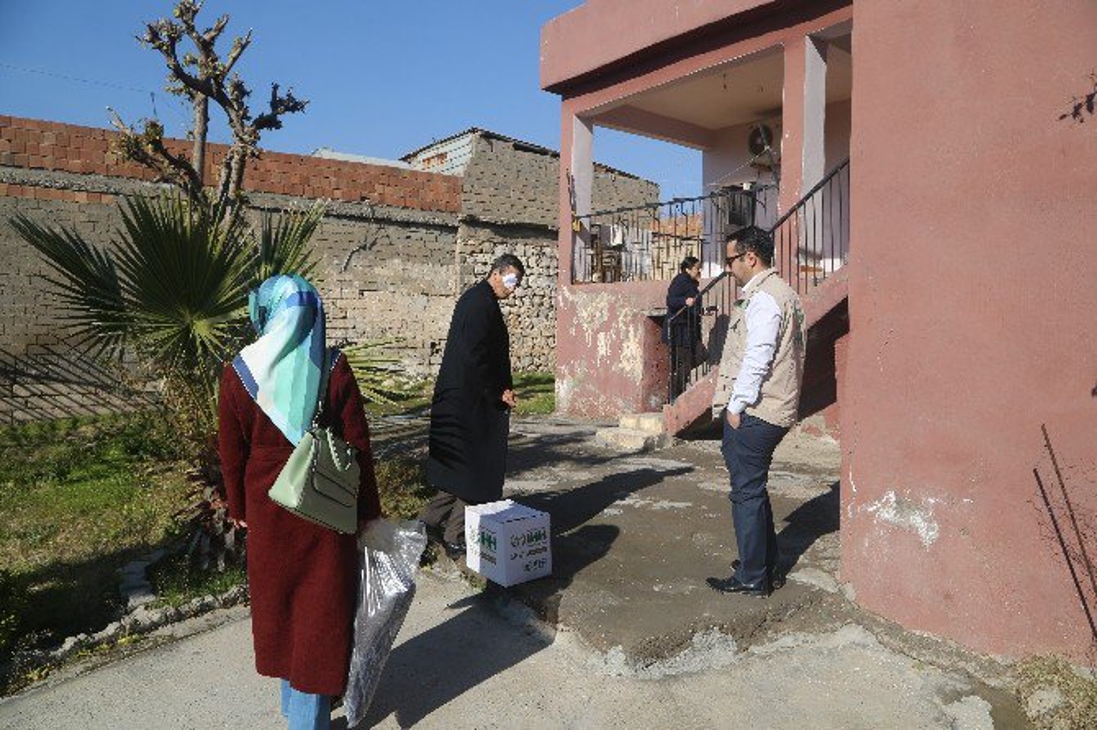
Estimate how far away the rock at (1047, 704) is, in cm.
276.0
